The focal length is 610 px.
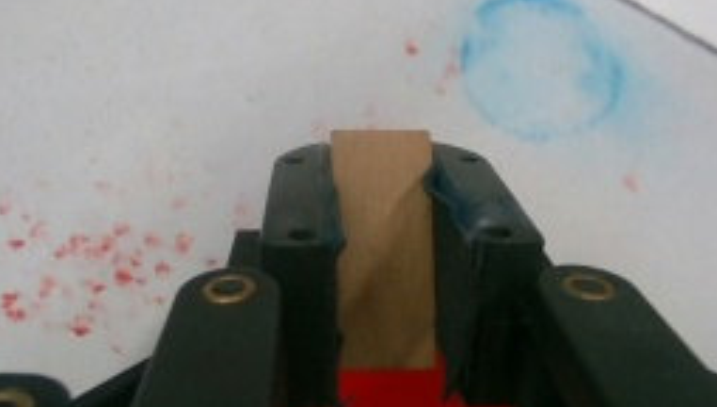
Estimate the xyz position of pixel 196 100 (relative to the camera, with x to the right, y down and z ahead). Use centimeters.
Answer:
(-4.6, -2.9, 17.6)

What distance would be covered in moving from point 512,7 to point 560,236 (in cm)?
7.0

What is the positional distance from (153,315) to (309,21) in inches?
3.74

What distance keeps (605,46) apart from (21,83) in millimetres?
170

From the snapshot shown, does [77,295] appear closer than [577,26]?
Yes

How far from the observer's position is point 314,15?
0.184m

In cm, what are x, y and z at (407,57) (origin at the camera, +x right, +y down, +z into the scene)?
(1.4, -4.2, 17.9)

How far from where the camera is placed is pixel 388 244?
100mm

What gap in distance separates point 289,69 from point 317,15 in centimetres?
1.9

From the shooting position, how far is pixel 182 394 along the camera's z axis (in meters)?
0.059

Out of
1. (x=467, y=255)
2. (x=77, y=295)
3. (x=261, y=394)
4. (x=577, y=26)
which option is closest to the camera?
(x=261, y=394)

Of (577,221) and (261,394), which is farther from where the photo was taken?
(577,221)

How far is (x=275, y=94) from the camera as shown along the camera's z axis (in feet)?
0.577

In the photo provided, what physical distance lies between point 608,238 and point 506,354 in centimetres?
9.1

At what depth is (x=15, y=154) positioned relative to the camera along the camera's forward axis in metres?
0.170

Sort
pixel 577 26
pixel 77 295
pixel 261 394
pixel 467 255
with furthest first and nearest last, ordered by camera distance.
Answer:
pixel 577 26
pixel 77 295
pixel 467 255
pixel 261 394

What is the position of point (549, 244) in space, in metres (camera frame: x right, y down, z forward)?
(0.050, 0.011, 0.162)

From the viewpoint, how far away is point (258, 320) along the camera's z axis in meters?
0.071

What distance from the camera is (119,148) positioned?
0.171 meters

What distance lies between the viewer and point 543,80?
0.177m

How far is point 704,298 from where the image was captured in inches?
6.18

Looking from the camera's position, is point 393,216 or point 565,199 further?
point 565,199
